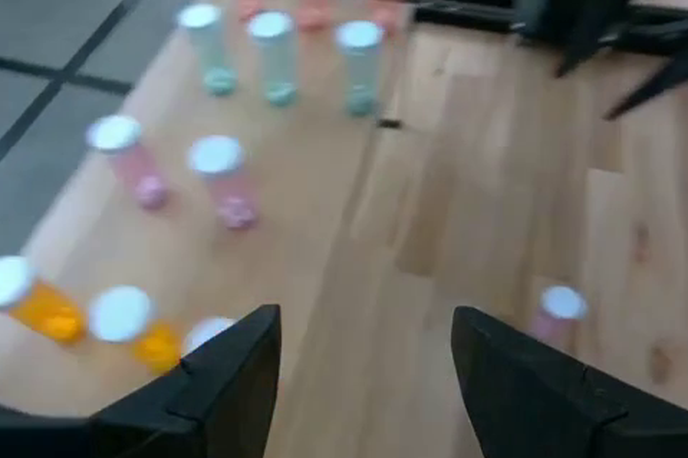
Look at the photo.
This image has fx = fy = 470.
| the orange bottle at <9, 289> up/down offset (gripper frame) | down: 4 centimetres |
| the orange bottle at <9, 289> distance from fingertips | 19 centimetres |
